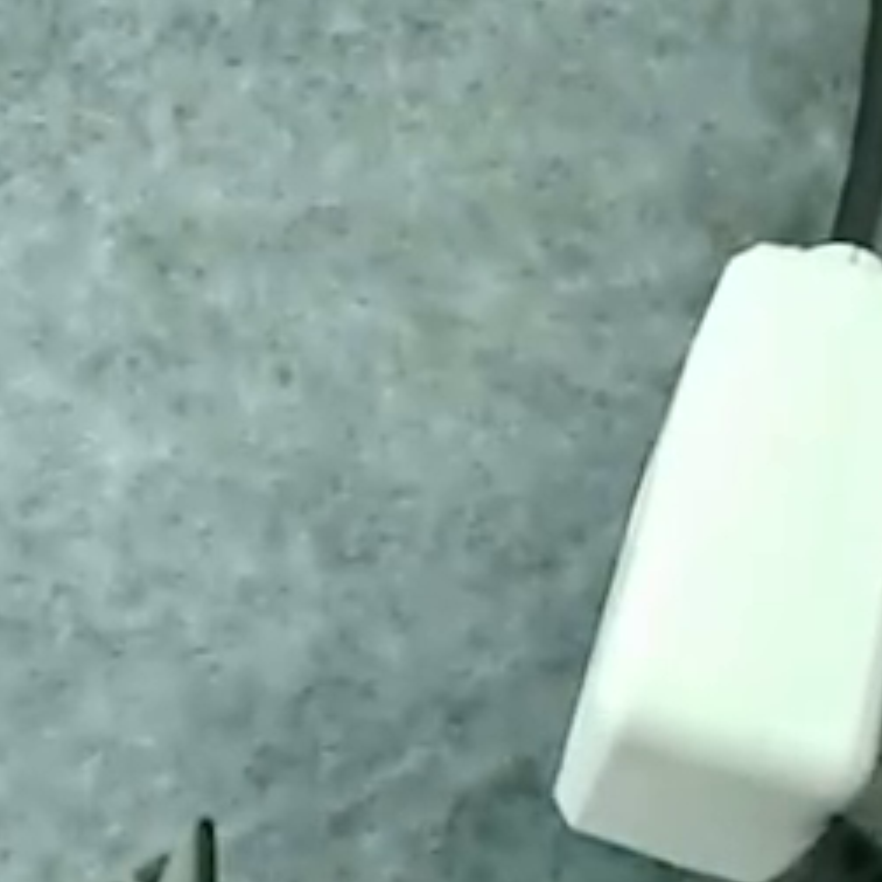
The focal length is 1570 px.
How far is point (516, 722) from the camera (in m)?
0.157
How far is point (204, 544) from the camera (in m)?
0.158
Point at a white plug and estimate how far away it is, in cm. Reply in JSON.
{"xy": [726, 733], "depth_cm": 12.1}
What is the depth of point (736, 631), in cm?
12.3
